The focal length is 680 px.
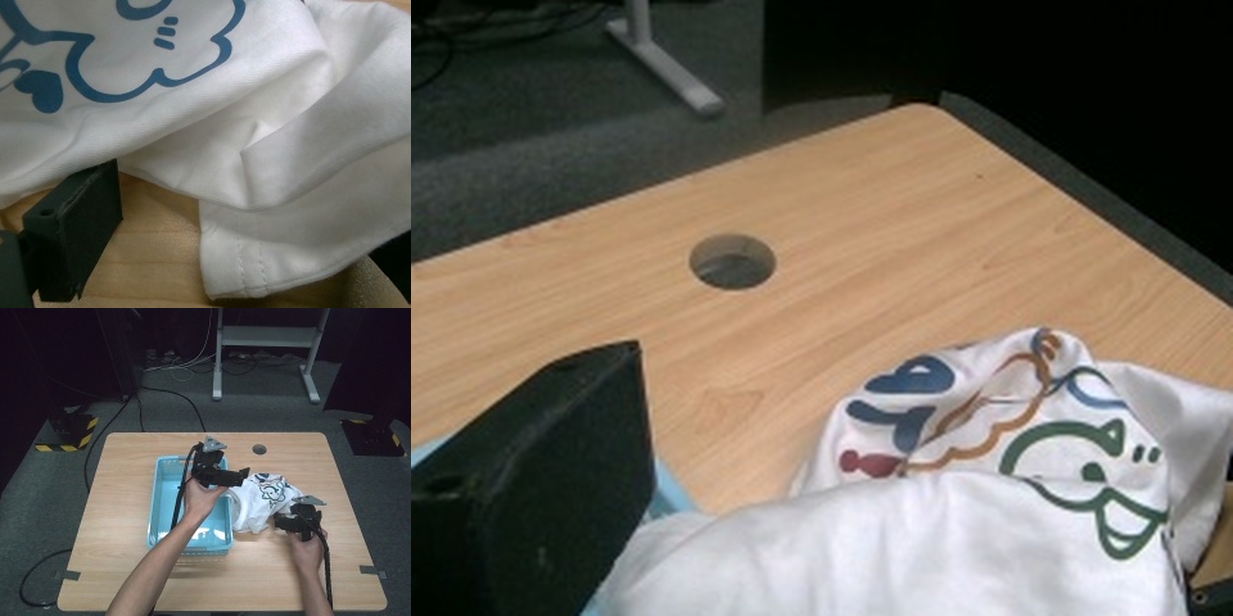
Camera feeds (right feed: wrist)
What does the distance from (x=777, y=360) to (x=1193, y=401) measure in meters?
0.202

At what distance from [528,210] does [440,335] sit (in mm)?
1080

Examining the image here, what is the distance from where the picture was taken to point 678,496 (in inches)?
8.27

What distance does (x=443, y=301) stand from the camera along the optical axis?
36.4 centimetres

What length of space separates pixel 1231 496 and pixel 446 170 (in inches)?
58.12

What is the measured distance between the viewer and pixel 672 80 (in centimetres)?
170.2

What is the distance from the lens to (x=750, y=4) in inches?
84.24

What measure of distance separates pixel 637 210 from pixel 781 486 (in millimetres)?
208

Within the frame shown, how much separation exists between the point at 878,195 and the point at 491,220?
42.03 inches

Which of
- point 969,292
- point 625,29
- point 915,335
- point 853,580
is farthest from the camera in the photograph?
point 625,29

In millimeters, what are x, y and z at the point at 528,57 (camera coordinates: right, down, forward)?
(-712, -610, 1744)

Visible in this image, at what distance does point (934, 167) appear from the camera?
503 millimetres

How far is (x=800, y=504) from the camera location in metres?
0.193

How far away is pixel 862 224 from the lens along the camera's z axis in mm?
448

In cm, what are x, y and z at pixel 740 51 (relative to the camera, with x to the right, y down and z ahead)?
(-21.7, -70.0, 190.9)

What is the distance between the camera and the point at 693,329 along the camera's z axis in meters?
0.368

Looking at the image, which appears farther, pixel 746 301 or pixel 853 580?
pixel 746 301

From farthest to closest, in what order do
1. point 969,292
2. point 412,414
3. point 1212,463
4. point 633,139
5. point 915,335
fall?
point 633,139, point 969,292, point 915,335, point 412,414, point 1212,463

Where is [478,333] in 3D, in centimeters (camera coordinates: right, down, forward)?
(-17.0, 1.3, 35.2)

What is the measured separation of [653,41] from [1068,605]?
76.30 inches

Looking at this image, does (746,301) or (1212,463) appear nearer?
(1212,463)

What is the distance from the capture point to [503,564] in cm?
6.4

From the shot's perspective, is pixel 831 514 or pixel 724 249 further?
pixel 724 249
